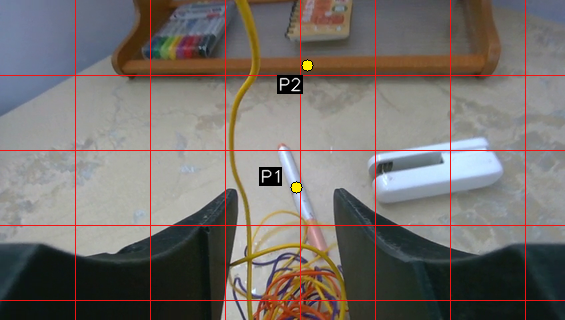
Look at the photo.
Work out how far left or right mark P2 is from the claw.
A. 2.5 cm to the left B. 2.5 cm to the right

B.

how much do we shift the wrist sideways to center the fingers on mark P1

1.0 cm to the right

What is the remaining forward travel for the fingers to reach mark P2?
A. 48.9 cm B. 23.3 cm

B.

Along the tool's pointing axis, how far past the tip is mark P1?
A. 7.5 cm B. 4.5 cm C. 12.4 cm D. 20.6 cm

A.

